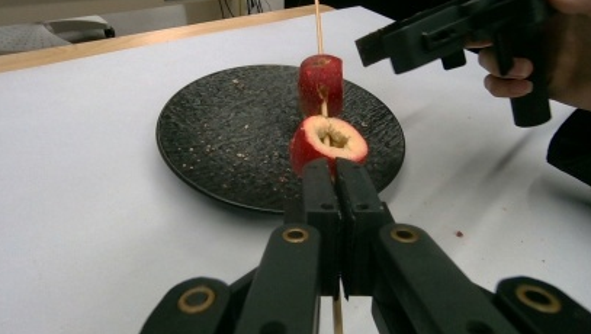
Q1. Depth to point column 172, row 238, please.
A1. 20.4 cm

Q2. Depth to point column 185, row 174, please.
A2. 21.3 cm

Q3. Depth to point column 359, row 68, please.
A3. 42.1 cm

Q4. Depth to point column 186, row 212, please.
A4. 22.0 cm

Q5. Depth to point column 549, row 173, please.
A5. 29.0 cm

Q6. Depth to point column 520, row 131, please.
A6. 34.0 cm

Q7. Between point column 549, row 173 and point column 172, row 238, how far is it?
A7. 33.2 cm

